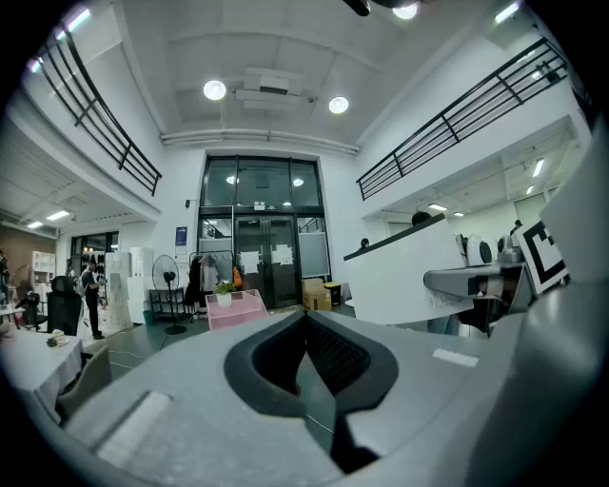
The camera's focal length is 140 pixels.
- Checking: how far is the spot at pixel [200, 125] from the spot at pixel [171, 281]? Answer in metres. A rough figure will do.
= 4.0
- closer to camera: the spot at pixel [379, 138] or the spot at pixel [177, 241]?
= spot at pixel [177, 241]
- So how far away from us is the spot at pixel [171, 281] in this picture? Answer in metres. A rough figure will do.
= 2.1
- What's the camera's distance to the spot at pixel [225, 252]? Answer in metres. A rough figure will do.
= 3.1
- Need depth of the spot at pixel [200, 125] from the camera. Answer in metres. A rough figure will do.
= 2.7
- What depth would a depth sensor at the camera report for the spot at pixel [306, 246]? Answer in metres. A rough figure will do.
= 4.0
